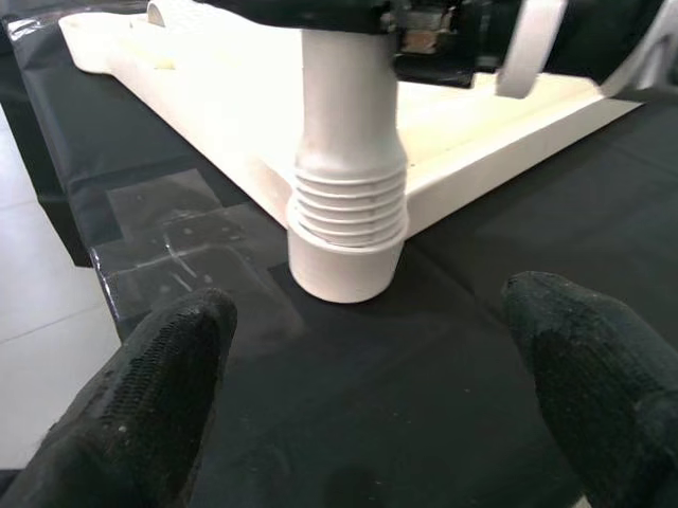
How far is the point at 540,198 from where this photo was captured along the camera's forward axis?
1.065ft

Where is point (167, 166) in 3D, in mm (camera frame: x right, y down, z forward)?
(-138, -71, 340)

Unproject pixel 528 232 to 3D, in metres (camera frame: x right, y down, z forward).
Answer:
(0.128, -0.017, 0.296)

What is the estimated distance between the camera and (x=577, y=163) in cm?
36.3

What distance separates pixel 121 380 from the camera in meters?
0.065

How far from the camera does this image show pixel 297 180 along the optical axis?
203mm

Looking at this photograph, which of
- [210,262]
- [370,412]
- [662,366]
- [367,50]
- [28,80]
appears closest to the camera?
[662,366]

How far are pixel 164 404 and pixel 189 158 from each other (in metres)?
0.315

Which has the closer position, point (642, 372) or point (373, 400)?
point (642, 372)

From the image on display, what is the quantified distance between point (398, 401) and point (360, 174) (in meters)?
0.109

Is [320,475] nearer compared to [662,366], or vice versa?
[662,366]

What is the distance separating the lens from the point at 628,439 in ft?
0.203

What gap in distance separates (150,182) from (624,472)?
333 millimetres

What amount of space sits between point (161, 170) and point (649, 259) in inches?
14.04

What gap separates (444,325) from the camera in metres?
0.238

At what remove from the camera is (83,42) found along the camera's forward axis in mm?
434

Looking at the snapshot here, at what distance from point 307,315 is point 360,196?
0.263ft

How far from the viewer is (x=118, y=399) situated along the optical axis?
2.46 inches

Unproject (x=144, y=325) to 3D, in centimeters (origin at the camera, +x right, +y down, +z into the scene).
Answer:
(-3.6, 1.3, 7.8)

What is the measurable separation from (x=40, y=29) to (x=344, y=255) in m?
0.546

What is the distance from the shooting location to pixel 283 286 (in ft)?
0.833

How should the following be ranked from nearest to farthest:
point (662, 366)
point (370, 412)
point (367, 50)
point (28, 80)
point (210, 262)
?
1. point (662, 366)
2. point (367, 50)
3. point (370, 412)
4. point (210, 262)
5. point (28, 80)
